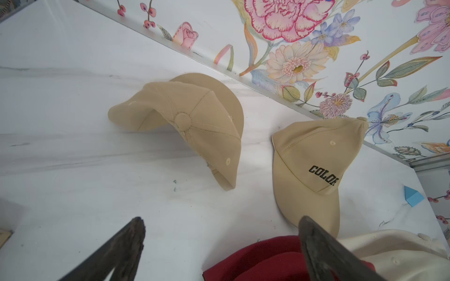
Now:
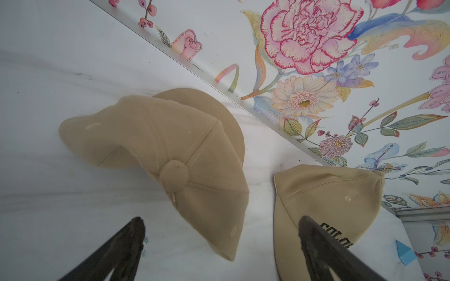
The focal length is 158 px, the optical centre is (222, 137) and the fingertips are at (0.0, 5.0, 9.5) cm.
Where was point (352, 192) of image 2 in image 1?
[337, 137]
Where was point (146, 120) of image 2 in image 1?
[162, 93]
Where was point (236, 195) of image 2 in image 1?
[226, 136]
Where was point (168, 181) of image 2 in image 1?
[179, 124]
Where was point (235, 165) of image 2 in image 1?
[225, 117]
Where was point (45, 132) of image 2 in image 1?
[98, 118]
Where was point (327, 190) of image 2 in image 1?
[314, 138]
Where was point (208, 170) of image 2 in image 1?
[204, 120]
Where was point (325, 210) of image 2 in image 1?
[314, 155]
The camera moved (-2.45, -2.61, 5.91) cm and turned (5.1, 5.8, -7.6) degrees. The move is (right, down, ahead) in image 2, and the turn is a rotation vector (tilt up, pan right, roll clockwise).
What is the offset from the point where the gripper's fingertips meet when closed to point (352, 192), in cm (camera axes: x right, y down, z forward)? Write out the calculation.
Match in image 1: (337, 137)
Lens distortion: small
Without the rotation = (337, 137) rotated by (-5.1, -5.8, 7.6) degrees = (313, 164)
Shift in x = 313 - 352 = -39 px
Pixels from centre = 313 - 222 = 91 px
Depth = (focal length · move right - pixels from centre · move ahead) / shift = (158 · (-2.45) - 91 · 5.91) / (-39) = (-387.1 - 537.81) / (-39) = -924.91 / (-39) = 23.7 cm
Right of the camera ≈ 19.5 cm
Down from the camera ≈ 7.8 cm
From the fingertips = (right, down, depth) - fingertips = (19.5, 7.8, 23.7) - (0.0, 5.0, 9.5) = (19.5, 2.8, 14.2) cm
Is that point where the fingertips would close? no
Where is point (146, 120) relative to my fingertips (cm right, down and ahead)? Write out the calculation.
Match in image 1: (162, 93)
Lens distortion: small, but non-square pixels can throw off triangulation
Depth by eye ≈ 9.8 cm
Right of the camera = (x - centre x) · depth / focal length = (146 - 222) · 9.8 / 158 = -4.7 cm
Down from the camera = (y - centre y) · depth / focal length = (120 - 137) · 9.8 / 158 = -1.1 cm
From the fingertips = (right, down, depth) - fingertips = (-4.7, -1.1, 9.8) - (0.0, 5.0, 9.5) = (-4.7, -6.1, 0.3) cm
Is that point where the fingertips would close? no
